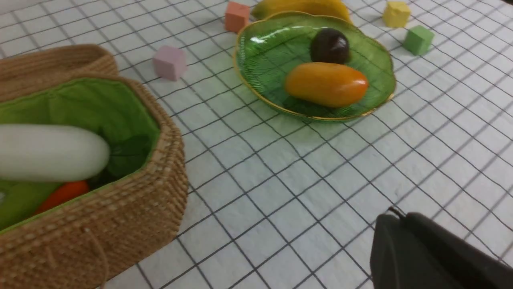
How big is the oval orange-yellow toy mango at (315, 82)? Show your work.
True size ≈ 11.4 cm
Edge pixels: (286, 77), (366, 91)
Size in pixels = √((366 - 286)² + (91 - 77)²) = 81 px
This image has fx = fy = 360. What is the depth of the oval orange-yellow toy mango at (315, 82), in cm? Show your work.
Distance = focal length · true size / size in pixels = 360 · 11.4 / 81 = 50.7 cm
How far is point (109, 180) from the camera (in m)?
0.390
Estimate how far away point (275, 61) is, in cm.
61.7
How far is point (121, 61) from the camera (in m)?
0.587
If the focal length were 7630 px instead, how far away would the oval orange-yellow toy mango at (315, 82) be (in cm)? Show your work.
Distance = focal length · true size / size in pixels = 7630 · 11.4 / 81 = 1073.9 cm
